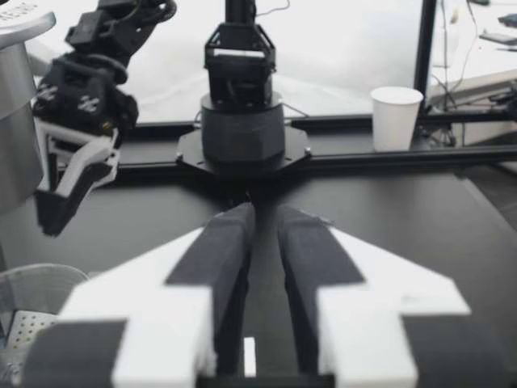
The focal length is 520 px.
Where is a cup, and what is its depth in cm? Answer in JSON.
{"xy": [396, 104], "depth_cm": 72.9}
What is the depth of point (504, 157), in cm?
75.2
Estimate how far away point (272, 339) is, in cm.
44.8
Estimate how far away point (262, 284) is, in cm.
51.2
